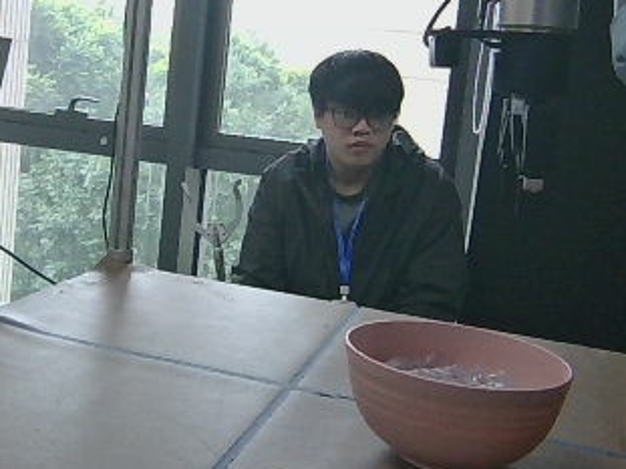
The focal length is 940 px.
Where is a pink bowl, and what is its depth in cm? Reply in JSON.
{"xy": [445, 421], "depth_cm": 75.1}
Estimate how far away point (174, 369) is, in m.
1.009
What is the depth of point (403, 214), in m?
1.820
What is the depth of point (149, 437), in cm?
81.9
